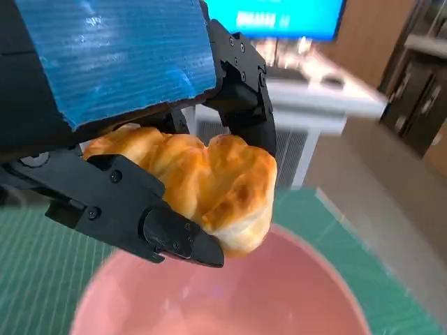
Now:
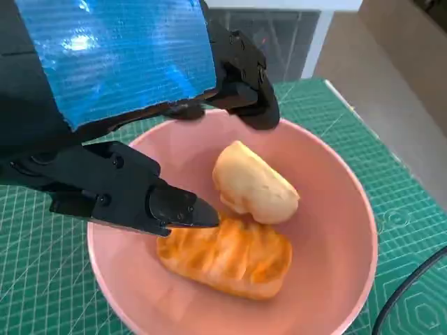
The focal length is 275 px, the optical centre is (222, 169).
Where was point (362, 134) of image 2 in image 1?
[353, 244]
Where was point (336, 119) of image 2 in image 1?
[327, 228]
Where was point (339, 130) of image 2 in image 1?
[329, 238]
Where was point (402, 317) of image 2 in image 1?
out of view
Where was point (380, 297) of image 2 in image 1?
out of view
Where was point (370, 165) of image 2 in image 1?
[362, 276]
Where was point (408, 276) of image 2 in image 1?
out of view
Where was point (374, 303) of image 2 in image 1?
out of view
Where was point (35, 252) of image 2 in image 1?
out of view
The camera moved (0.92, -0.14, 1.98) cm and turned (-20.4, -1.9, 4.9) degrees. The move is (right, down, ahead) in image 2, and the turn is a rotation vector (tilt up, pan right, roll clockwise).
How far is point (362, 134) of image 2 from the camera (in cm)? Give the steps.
Match in image 1: (353, 244)
Lens distortion: small
With the camera's turn undone = (353, 244) rotated by (20.4, 1.9, -4.9) degrees = (363, 133)
Disparity in x = 363 - 362 = 1 px, too small to triangulate
Depth by eye ≈ 39.1 cm
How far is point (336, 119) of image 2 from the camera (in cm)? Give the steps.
Match in image 1: (327, 228)
Lens distortion: small
With the camera's turn undone = (327, 228) rotated by (20.4, 1.9, -4.9) degrees = (337, 119)
Disparity in x = 337 - 336 = 1 px, too small to triangulate
Depth by eye ≈ 40.9 cm
